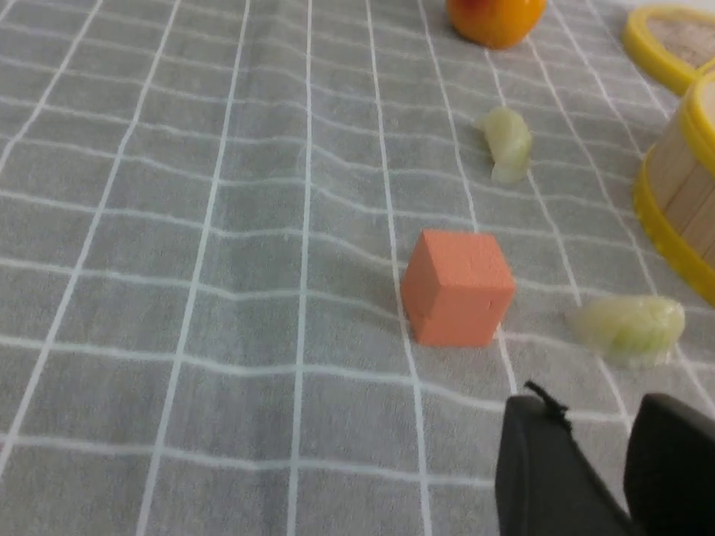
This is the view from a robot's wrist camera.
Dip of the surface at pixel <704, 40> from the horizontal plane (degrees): 14
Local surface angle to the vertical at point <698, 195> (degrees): 2
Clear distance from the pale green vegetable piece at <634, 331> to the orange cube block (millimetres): 51
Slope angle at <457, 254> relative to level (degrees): 1
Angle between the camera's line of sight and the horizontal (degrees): 41
